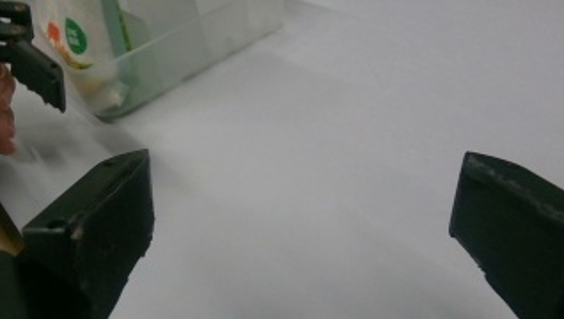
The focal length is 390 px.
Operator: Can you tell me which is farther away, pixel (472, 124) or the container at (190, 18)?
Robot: container at (190, 18)
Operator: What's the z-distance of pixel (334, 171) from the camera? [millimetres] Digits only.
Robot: 251
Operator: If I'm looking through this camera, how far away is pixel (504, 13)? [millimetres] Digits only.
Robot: 386
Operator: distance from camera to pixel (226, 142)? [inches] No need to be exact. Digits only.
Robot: 11
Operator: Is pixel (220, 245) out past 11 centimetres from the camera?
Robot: Yes
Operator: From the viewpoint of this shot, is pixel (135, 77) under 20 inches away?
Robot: Yes
